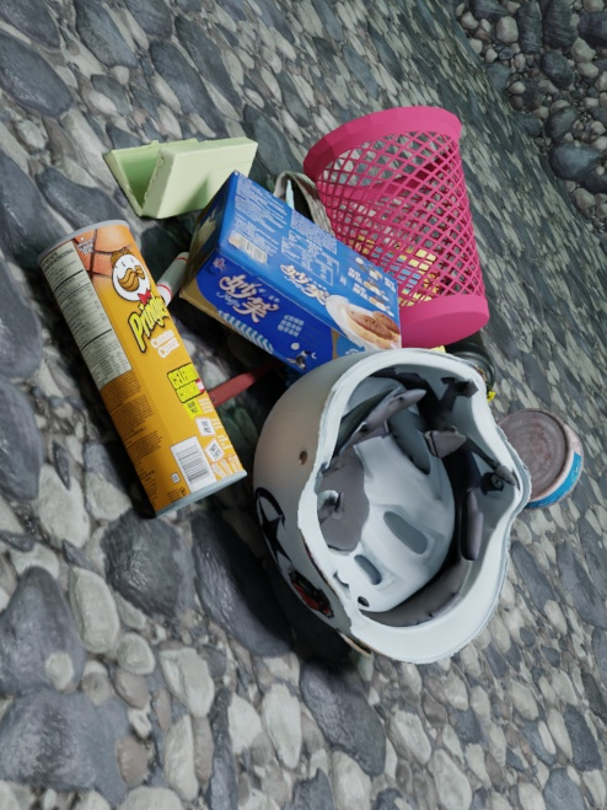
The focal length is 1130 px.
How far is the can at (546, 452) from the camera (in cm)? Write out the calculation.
Opposite edges: (526, 408), (556, 503)
True size across the line of sight ~ 13.3 cm
Size in the image = sqrt((556 - 526)**2 + (503 - 408)**2) = 100 px
Depth = focal length * true size / size in the image = 1130 * 13.3 / 100 = 150.3 cm
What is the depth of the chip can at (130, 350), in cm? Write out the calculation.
Opposite edges: (78, 229), (202, 498)
True size across the line of sight ~ 22.5 cm
Size in the image = sqrt((202 - 78)**2 + (498 - 229)**2) = 296 px
Depth = focal length * true size / size in the image = 1130 * 22.5 / 296 = 85.9 cm
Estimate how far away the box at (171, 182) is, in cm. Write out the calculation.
Opposite edges: (104, 160), (257, 144)
True size across the line of sight ~ 15.1 cm
Size in the image = sqrt((257 - 104)**2 + (160 - 144)**2) = 154 px
Depth = focal length * true size / size in the image = 1130 * 15.1 / 154 = 110.8 cm
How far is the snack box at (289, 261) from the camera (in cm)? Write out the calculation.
Opposite edges: (200, 215), (401, 345)
True size across the line of sight ~ 22.6 cm
Size in the image = sqrt((401 - 200)**2 + (345 - 215)**2) = 239 px
Depth = focal length * true size / size in the image = 1130 * 22.6 / 239 = 106.9 cm
